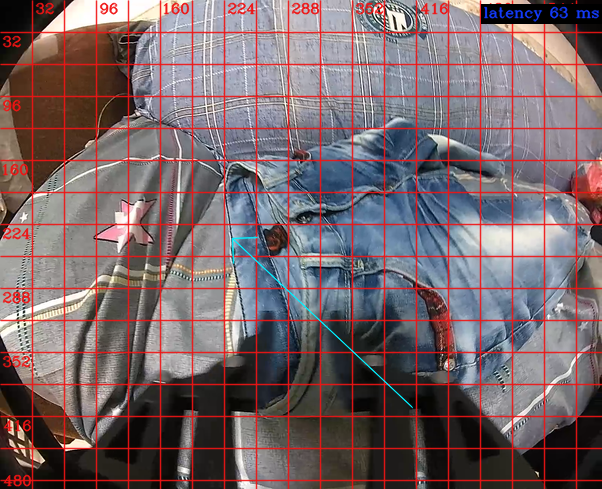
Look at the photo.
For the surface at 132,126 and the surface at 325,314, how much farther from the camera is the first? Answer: 16.2 centimetres.
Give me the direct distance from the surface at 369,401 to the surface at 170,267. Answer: 25.0 centimetres.
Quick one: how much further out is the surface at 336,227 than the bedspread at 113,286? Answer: 7.6 centimetres.
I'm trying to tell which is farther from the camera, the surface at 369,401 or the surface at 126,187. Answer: The surface at 126,187.
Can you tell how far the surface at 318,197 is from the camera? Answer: 27.4 centimetres.
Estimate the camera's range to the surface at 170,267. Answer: 23.9 centimetres.
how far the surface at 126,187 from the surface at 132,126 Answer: 22.5 centimetres.
